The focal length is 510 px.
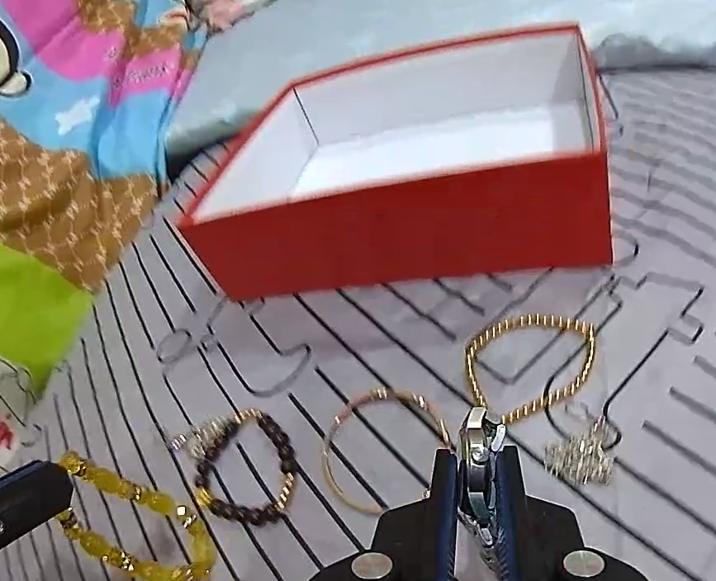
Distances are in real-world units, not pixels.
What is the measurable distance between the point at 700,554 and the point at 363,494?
13.4cm

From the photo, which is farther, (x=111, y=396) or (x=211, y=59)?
(x=211, y=59)

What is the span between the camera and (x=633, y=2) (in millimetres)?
377

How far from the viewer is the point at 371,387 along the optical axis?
0.234 metres

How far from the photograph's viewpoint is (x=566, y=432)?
7.12 inches

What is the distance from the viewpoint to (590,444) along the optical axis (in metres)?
0.173

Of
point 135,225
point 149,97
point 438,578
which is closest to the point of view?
point 438,578

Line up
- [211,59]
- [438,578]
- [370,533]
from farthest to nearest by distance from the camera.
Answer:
1. [211,59]
2. [370,533]
3. [438,578]

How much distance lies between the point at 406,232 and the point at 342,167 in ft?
0.539

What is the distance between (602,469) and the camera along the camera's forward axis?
16.4 centimetres

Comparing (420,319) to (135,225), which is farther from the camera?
(135,225)

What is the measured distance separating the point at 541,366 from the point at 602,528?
7.5 cm

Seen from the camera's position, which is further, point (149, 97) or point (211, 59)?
point (211, 59)

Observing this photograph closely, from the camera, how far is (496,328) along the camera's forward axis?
0.743 feet

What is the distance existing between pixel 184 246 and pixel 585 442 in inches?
13.21

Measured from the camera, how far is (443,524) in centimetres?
8.3

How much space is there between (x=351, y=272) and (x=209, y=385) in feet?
0.338

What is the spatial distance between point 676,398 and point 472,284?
0.375ft

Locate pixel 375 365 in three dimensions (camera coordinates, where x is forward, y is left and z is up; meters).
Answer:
(0.242, -0.008, -0.035)

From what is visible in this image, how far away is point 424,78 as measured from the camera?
364mm

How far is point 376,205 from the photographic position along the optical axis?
233 mm

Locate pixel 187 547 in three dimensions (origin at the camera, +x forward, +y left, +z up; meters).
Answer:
(0.215, 0.088, -0.118)

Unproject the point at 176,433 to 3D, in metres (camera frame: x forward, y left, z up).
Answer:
(0.266, 0.104, -0.076)
